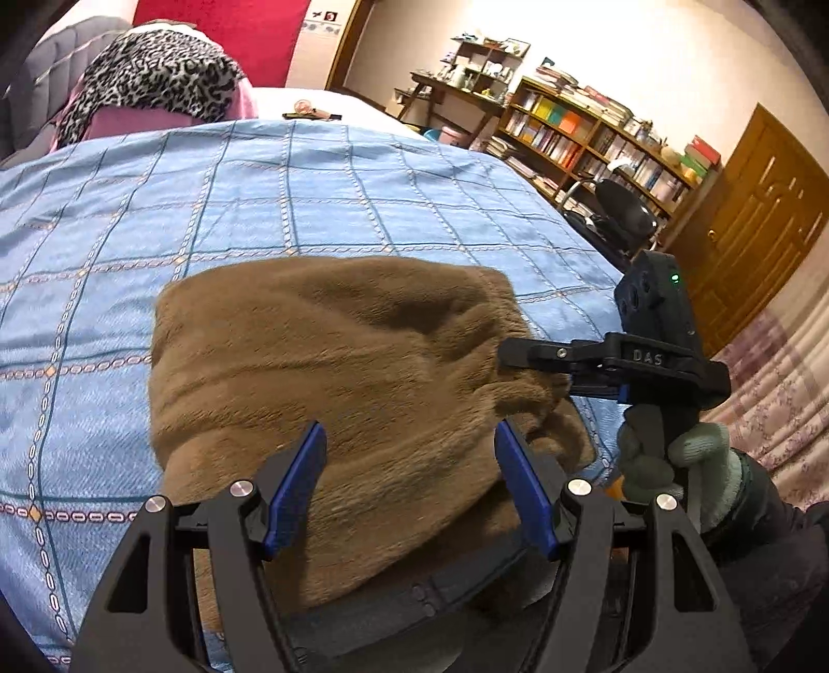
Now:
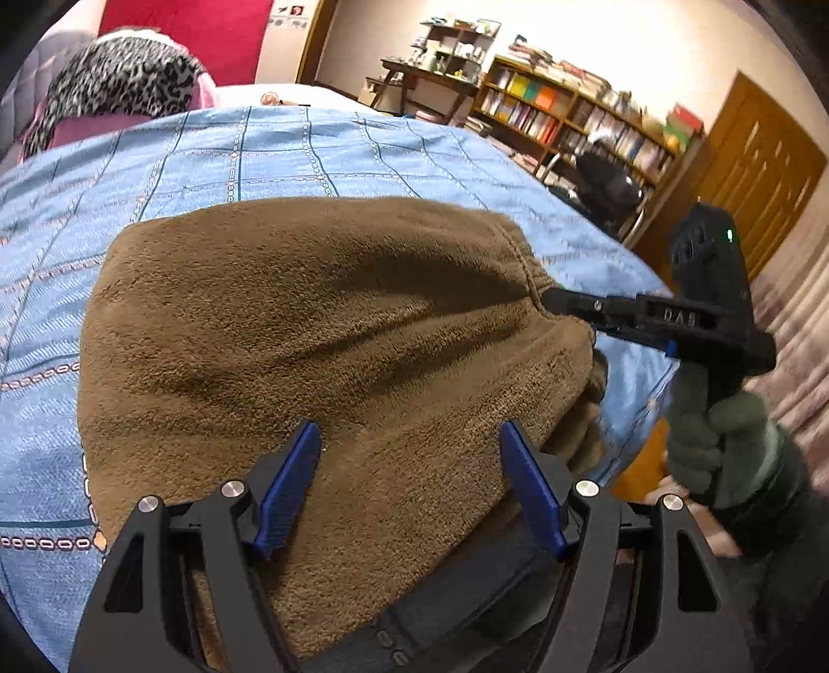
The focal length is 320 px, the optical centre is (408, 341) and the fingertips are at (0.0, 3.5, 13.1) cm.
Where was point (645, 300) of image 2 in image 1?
[617, 340]
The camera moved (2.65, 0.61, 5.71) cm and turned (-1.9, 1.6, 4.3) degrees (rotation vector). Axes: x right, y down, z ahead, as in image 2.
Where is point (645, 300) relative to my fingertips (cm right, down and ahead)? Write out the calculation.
Match in image 1: (617, 340)
Lens distortion: too large to triangulate
Depth by eye ≈ 14.4 cm
Right of the camera ≈ 13.4 cm
Down from the camera ≈ -2.4 cm
From the fingertips = (right, down, depth) - fingertips = (13.4, -2.4, 14.4) - (0.0, 3.5, 13.1) = (13.4, -5.9, 1.3) cm
Would closing now pinch that exact spot? no
